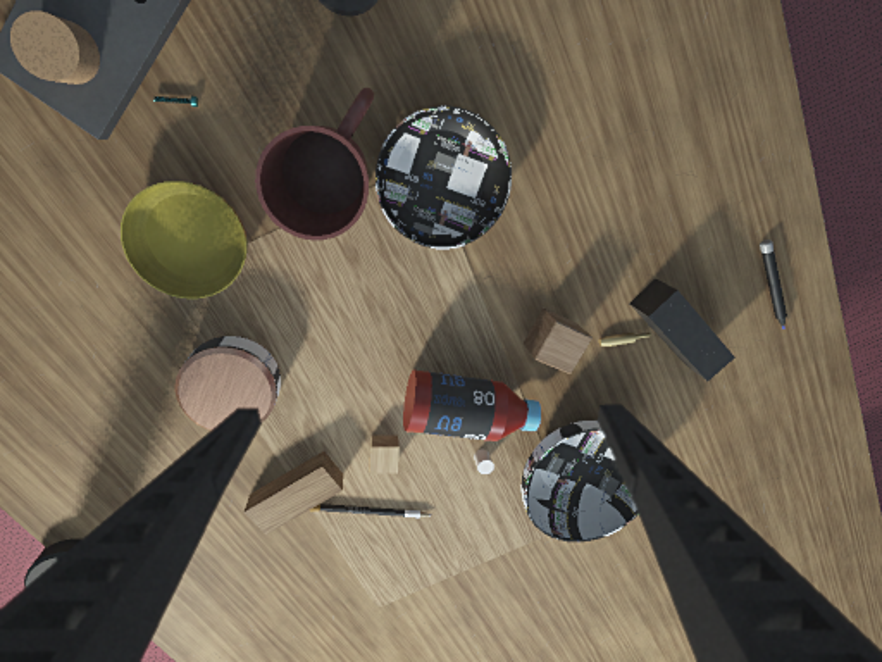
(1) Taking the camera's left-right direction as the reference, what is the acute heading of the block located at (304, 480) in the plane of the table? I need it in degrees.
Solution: 30
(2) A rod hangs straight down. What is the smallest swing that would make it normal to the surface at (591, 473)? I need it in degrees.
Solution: 1
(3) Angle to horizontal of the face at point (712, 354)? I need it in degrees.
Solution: 0
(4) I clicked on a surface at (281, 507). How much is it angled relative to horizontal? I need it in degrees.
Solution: 0
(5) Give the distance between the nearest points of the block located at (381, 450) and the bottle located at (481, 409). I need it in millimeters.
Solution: 29
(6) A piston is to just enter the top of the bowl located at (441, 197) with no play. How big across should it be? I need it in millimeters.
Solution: 109
